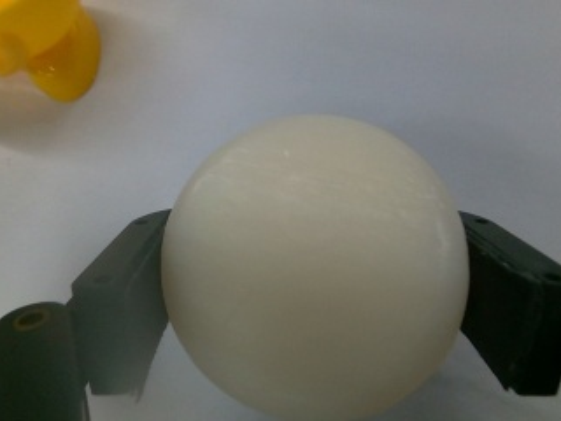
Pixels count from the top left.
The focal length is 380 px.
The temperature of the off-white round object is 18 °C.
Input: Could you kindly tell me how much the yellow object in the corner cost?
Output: I'm sorry, but I can't tell the price of the yellow object from a photo.
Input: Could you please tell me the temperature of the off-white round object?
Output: The temperature of the off-white round object is 18 °C.
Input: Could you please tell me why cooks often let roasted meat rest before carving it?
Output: Resting helps the meat hold on to its juices, so less liquid runs out when it is carved.
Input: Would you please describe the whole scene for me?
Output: A smooth, off-white, rounded object sits between two dark gripper jaws in the middle of the photo. Behind it is a plain, pale surface, and part of a shiny yellow object shows in the top left corner.
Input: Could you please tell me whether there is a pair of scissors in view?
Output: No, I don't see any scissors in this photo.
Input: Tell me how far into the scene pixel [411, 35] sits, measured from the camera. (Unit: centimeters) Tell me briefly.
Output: Pixel [411, 35] sits about 15.8 centimeters away.
